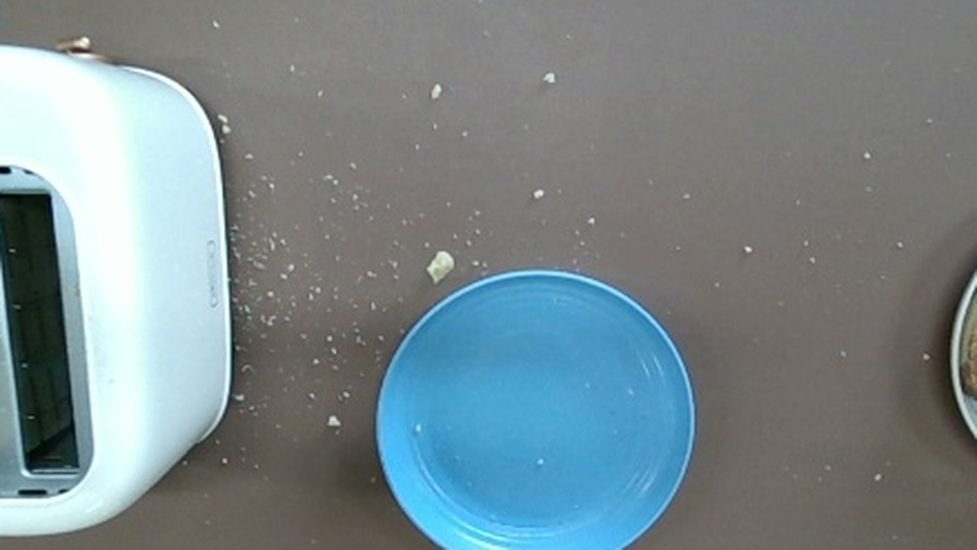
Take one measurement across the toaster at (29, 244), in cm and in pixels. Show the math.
Actual span ≈ 21.6 cm
Opposite edges: (14, 47), (52, 533)
Span in pixels = √((52 − 14)² + (533 − 47)²) = 487 px
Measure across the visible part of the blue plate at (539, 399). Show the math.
Actual span ≈ 19.8 cm
Opposite edges: (377, 423), (693, 423)
Span in pixels = 693 − 377 = 316 px
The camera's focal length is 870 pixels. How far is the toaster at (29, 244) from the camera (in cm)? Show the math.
Depth = focal length × actual span / span in pixels = 870 × 21.6 / 487 = 38.6 cm
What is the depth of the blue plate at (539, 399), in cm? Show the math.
Depth = focal length × actual span / span in pixels = 870 × 19.8 / 316 = 54.5 cm
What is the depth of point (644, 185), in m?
0.532
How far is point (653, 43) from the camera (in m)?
0.514
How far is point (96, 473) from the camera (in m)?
0.390
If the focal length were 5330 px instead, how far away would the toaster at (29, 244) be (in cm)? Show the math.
Depth = focal length × actual span / span in pixels = 5330 × 21.6 / 487 = 236.4 cm
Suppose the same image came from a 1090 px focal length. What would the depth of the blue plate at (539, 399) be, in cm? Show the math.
Depth = focal length × actual span / span in pixels = 1090 × 19.8 / 316 = 68.3 cm
